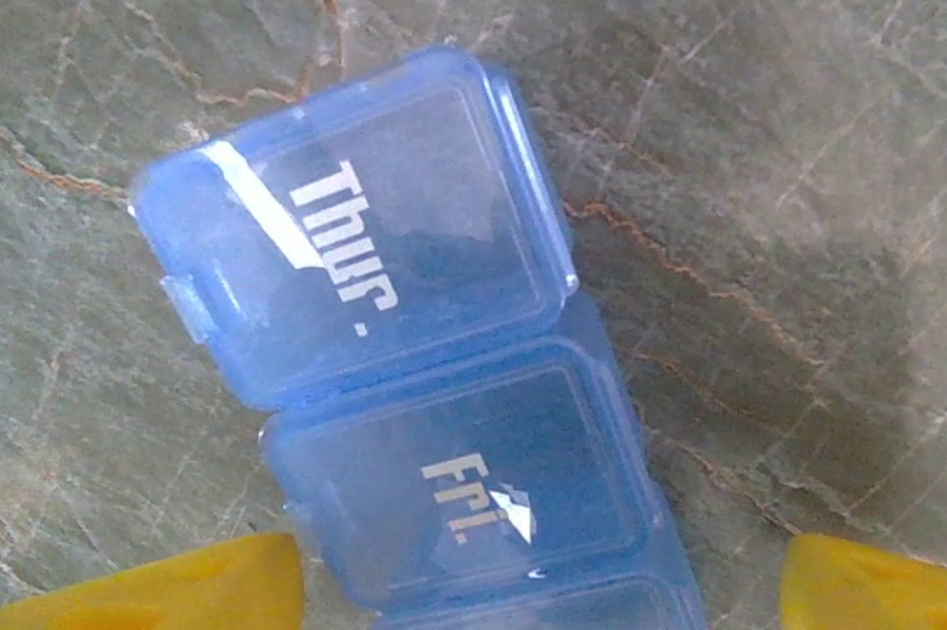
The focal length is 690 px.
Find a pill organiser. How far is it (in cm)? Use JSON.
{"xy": [446, 421], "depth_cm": 8.2}
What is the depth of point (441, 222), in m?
0.074
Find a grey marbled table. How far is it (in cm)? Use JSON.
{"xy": [884, 159], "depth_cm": 7.9}
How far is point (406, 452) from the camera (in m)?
0.084
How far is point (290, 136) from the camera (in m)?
0.073
